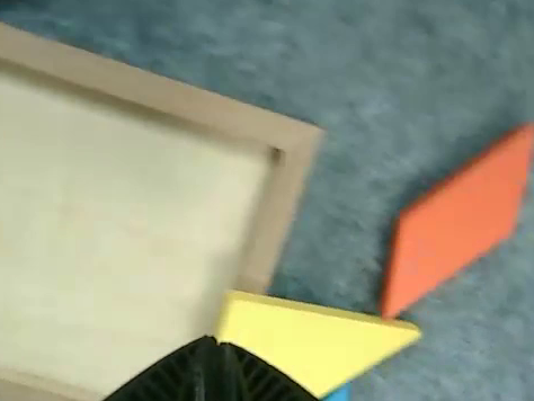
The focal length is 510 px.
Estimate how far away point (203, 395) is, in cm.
10.9
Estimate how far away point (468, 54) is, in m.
0.158
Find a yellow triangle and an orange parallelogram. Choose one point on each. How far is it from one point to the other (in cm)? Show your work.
Yellow triangle: at (316, 341), depth ≈ 16.6 cm
Orange parallelogram: at (459, 217), depth ≈ 16.0 cm
Difference in the image plane ≈ 5.9 cm
Depth difference = 16.6 - 16.0 = 0.6 cm
Distance = √(difference in the image plane² + depth difference²) = √(5.9² + 0.6²) = 5.9 cm
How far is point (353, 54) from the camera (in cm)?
15.8
